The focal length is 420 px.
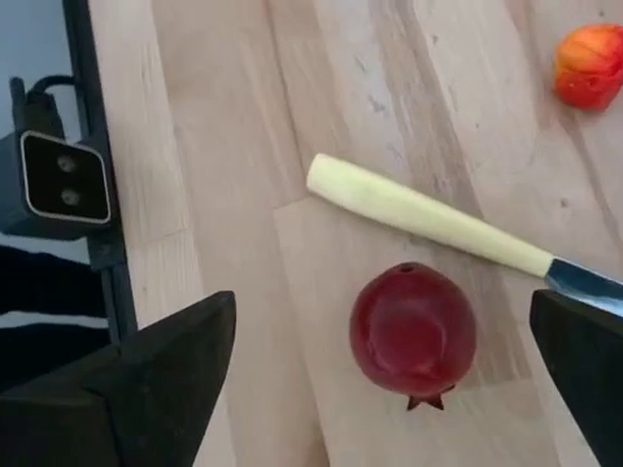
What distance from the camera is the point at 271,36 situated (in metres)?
0.221

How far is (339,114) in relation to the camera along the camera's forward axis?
20.3 cm

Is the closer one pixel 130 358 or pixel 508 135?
pixel 130 358

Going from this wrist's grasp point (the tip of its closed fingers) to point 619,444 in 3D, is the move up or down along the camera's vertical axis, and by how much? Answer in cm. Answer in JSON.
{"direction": "down", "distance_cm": 2.0}

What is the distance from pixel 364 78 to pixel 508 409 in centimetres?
16.0

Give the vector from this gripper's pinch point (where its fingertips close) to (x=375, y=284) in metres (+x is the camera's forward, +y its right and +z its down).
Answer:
(0.044, 0.005, 0.000)

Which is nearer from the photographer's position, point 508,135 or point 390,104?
point 508,135

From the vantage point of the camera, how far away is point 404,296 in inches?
5.67

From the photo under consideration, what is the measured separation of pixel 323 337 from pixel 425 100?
118 millimetres

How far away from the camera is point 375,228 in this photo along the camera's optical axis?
190 millimetres

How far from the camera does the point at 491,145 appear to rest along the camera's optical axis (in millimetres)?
176

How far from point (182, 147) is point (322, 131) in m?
0.081

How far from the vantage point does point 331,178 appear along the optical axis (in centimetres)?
18.6

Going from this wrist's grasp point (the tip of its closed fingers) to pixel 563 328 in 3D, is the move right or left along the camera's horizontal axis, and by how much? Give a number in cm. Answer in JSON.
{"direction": "right", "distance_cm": 3.7}

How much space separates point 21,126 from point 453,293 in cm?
21.9

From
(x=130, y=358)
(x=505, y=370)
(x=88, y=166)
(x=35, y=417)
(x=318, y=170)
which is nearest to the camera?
(x=35, y=417)

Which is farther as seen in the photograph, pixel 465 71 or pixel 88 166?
pixel 88 166

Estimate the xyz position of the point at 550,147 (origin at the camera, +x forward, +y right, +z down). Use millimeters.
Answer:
(168, 100, -36)

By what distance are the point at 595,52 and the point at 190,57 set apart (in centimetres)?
19.7

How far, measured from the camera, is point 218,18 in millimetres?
235

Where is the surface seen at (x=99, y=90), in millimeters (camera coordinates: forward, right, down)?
(259, -126, -86)

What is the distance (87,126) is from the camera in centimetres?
25.8

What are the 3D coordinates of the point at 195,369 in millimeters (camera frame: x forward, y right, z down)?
(85, -23, 27)

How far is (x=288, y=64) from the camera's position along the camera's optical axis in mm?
216

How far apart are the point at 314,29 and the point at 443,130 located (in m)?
0.086

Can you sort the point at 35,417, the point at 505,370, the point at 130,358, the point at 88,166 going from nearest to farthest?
the point at 35,417
the point at 130,358
the point at 505,370
the point at 88,166

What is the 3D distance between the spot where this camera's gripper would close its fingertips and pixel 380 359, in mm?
42
